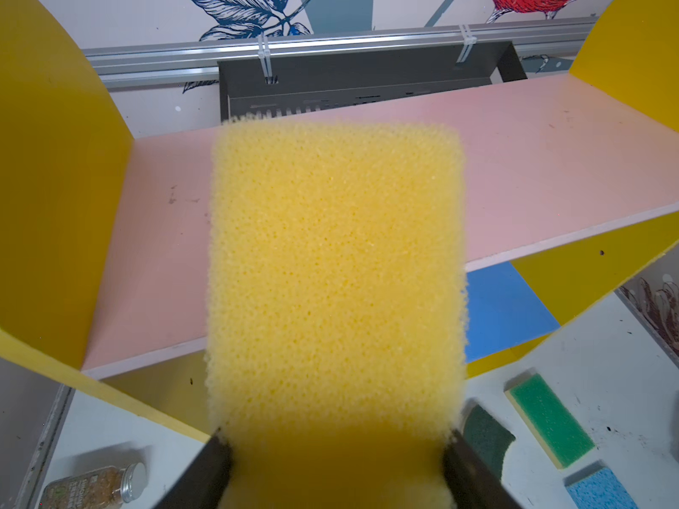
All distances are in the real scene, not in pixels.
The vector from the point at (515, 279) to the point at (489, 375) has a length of 7.0 inches.
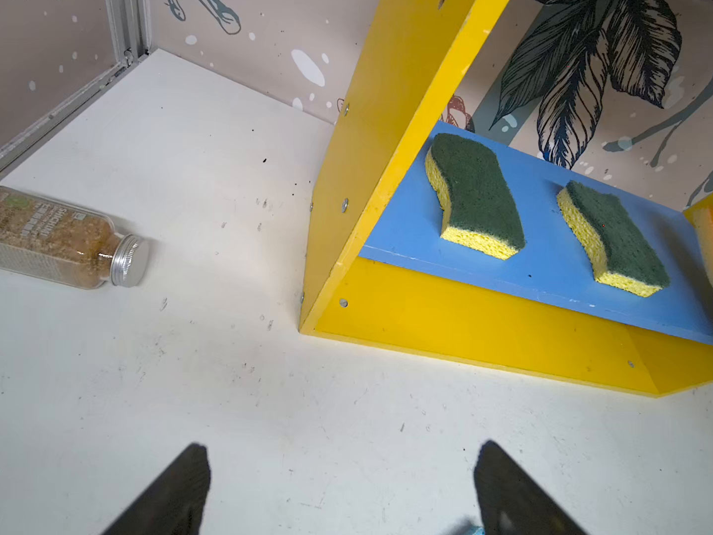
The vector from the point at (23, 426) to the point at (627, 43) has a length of 30.5 inches.
